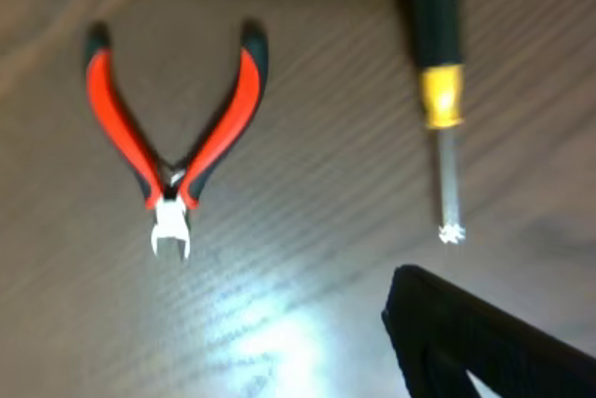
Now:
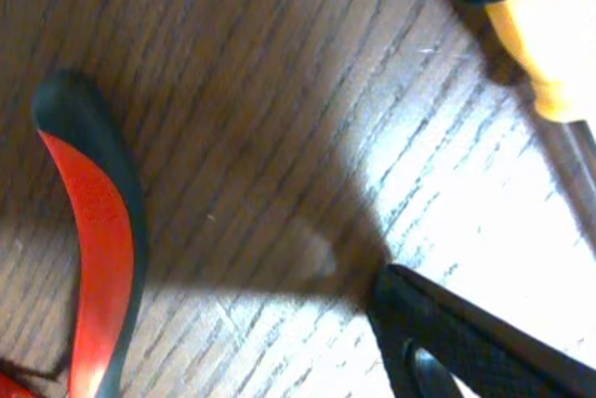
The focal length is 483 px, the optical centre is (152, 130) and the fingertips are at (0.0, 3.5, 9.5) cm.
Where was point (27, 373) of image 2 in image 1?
[162, 162]
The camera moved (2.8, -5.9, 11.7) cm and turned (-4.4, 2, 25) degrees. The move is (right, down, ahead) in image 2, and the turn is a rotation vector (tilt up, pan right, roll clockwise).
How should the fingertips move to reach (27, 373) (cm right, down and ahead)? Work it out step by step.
In image 1: (162, 162)
Lens distortion: small
Corrected for the turn = (162, 162) rotated by (4.4, -2, -25) degrees = (150, 122)
Disparity in y = 122 − 373 = -251 px
Pixels from centre = 122 − 130 = -8 px
Depth = (focal length × move down − pixels from centre × move ahead) / disparity = (483 × (-5.9) − (-8) × 11.7) / (-251) = (-2849.7 − (-93.6)) / (-251) = -2756.1 / (-251) = 11.0 cm
Right of the camera = (x − centre x) × depth / focal length = (27 − 152) × 11.0 / 483 = -2.8 cm
Down from the camera = (y − centre y) × depth / focal length = (373 − 130) × 11.0 / 483 = 5.5 cm
From the fingertips = (right, down, depth) − fingertips = (-2.8, 5.5, 11.0) − (0.0, 3.5, 9.5) = (-2.8, 2.0, 1.5) cm
Between the fingers? no
